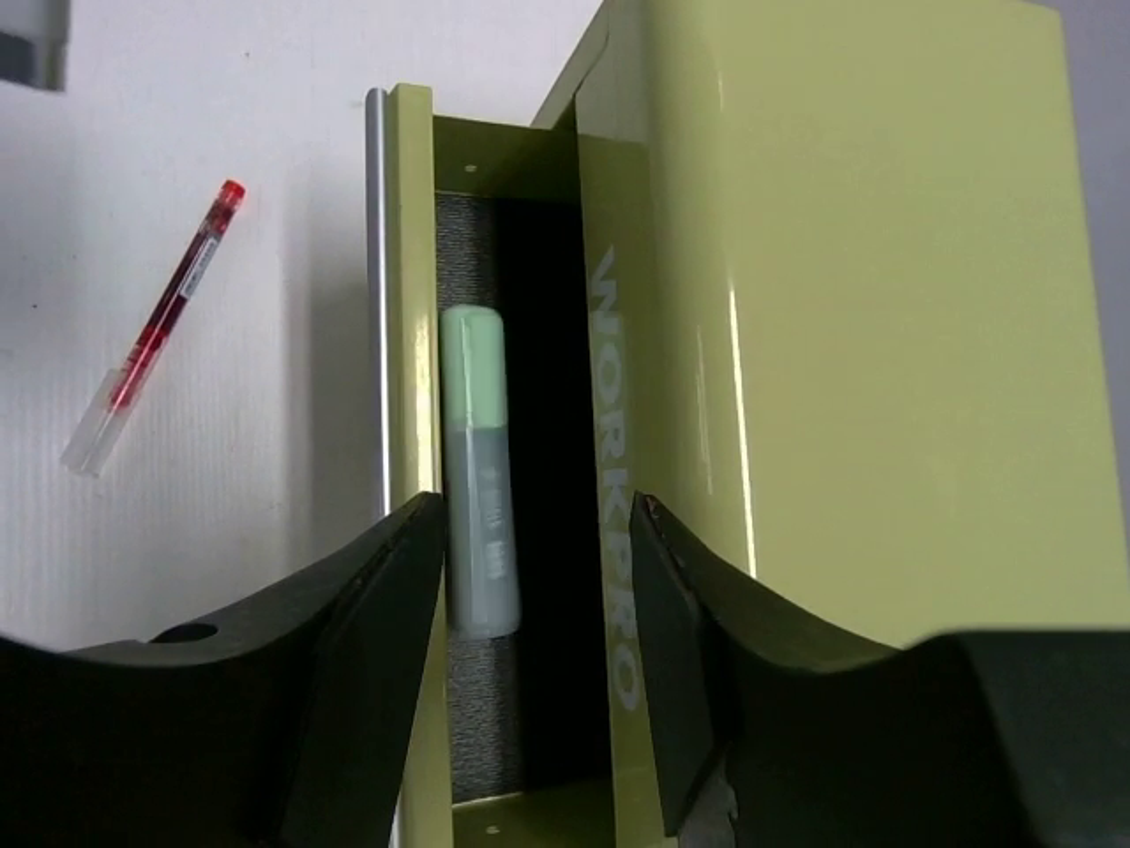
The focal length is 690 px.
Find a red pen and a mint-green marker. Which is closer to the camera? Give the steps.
Red pen: pixel (156, 325), depth ≈ 29.7 cm
Mint-green marker: pixel (479, 497), depth ≈ 23.4 cm
Depths: 23.4 < 29.7
Answer: mint-green marker
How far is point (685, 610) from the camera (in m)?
0.088
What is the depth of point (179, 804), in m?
0.054
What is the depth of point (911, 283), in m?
0.178
